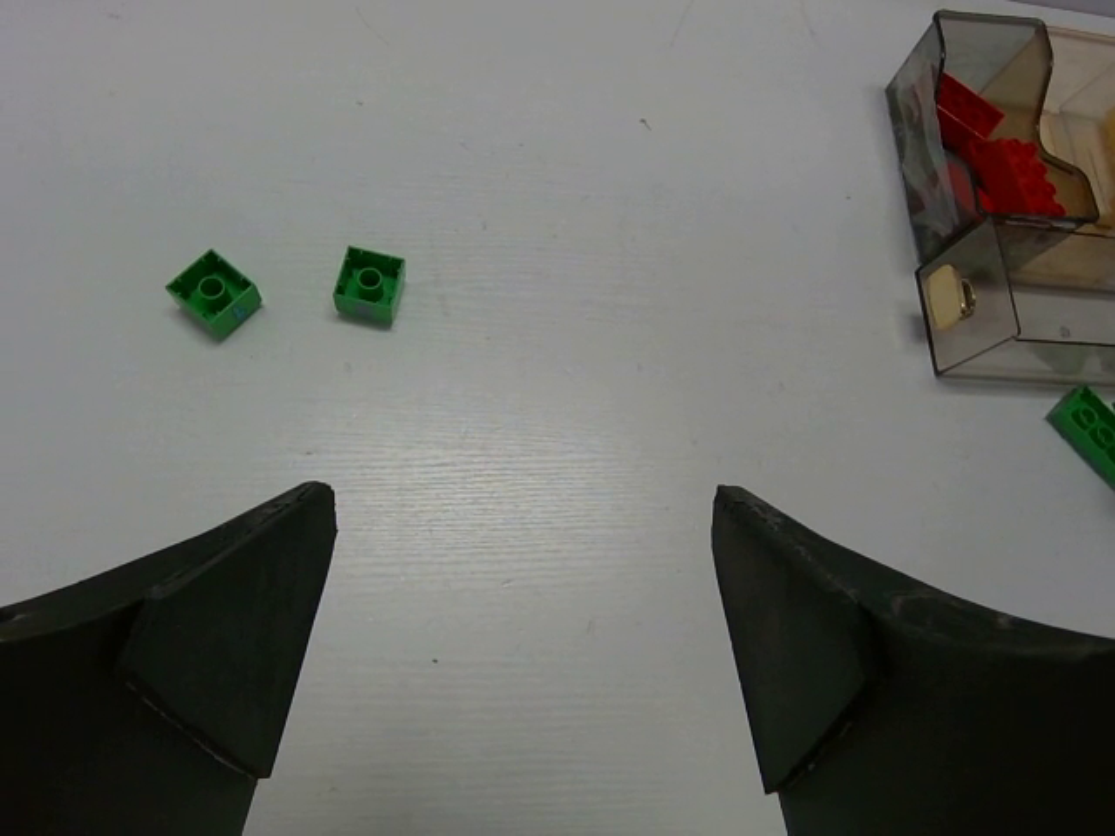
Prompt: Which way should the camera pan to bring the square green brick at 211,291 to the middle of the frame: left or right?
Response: left

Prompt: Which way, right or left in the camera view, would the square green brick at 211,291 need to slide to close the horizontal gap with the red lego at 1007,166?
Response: right

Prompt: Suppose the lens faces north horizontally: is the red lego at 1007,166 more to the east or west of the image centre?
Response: east

